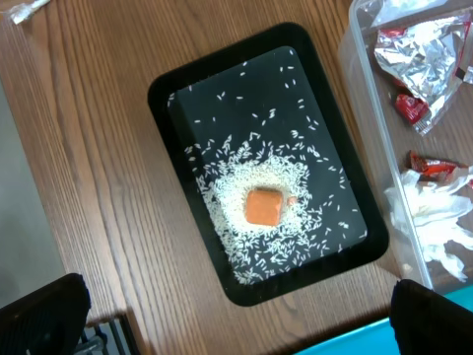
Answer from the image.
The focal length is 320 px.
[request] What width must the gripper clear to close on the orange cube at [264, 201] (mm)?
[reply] 38 mm
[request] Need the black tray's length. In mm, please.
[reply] 290 mm
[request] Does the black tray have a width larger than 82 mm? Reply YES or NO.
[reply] YES
